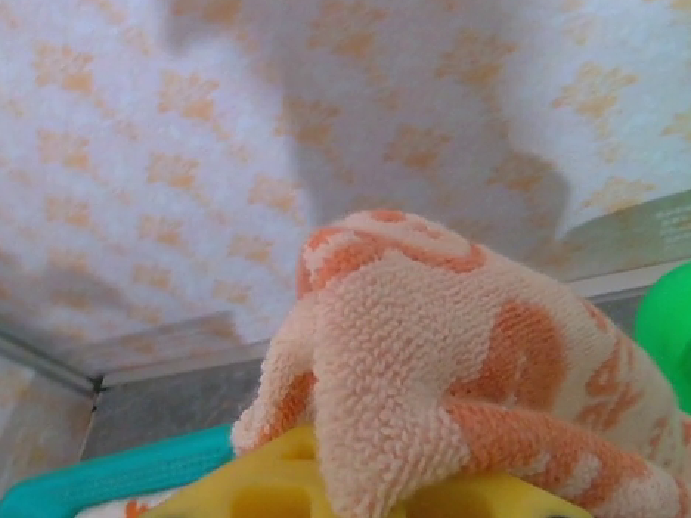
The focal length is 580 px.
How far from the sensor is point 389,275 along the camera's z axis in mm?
77

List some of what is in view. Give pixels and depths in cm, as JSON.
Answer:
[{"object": "crumpled wad", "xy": [458, 374], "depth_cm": 7.7}]

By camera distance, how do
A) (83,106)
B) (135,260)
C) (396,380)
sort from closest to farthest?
1. (396,380)
2. (83,106)
3. (135,260)

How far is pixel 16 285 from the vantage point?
714 mm

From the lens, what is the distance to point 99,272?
26.55 inches

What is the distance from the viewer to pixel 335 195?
0.533 m

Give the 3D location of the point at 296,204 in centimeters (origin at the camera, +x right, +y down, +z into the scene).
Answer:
(-4.6, -5.2, 54.7)

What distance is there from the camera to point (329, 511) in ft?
0.219

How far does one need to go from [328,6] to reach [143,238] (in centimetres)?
34.0

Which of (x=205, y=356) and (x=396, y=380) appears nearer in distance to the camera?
(x=396, y=380)

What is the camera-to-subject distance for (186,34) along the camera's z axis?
407 millimetres

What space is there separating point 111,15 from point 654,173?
44.4 cm

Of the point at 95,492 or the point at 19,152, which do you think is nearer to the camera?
the point at 19,152

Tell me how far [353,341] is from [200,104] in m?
0.426

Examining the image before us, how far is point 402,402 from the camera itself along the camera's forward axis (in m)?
0.070

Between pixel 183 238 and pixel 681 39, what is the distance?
476 millimetres

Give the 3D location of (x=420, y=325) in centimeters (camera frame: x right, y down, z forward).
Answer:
(1.0, 0.9, 7.5)

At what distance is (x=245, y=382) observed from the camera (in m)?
0.731
